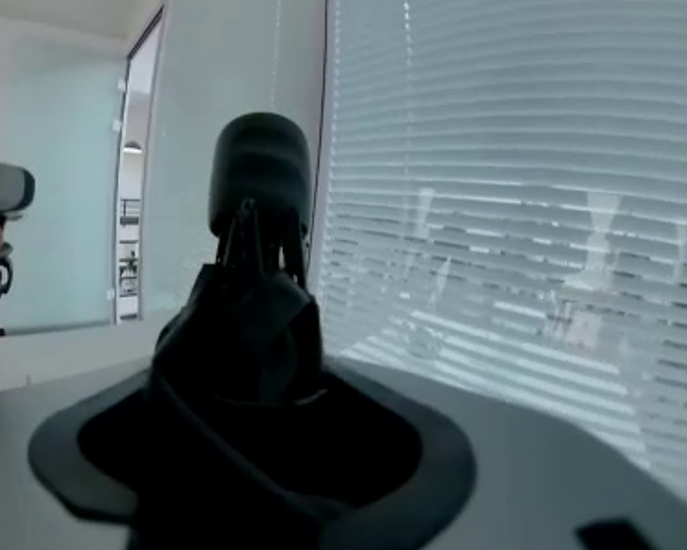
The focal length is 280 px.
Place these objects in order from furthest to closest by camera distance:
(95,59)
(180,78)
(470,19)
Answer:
(95,59), (180,78), (470,19)

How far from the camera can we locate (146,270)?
1.201 meters

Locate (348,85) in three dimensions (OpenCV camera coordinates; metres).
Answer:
(0.025, -0.356, 0.465)

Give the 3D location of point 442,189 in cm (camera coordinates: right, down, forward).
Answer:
(15.4, -12.5, 41.7)

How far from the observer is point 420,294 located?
1.525ft

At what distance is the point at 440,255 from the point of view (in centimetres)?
43.6

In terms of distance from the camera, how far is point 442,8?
339mm

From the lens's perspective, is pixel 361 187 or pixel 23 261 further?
pixel 23 261

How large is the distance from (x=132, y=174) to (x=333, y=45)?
2.289m

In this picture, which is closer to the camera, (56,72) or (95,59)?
(56,72)

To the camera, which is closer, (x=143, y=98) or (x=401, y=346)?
(x=401, y=346)

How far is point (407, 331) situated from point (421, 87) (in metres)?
0.399

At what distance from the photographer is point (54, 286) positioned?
1.412 meters

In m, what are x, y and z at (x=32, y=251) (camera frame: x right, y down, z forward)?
(-2.203, -0.058, 1.231)

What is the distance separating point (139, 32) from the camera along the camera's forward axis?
3.529ft

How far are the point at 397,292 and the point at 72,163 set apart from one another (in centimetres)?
231.5

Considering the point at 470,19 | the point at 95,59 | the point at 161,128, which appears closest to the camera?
the point at 470,19

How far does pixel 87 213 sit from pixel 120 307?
2.818ft

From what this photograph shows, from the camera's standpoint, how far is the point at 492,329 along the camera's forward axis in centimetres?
41.0

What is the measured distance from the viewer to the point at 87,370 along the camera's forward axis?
373mm

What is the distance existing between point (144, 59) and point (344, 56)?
201.1 cm

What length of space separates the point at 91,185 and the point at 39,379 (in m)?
1.962

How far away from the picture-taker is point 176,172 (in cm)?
90.5
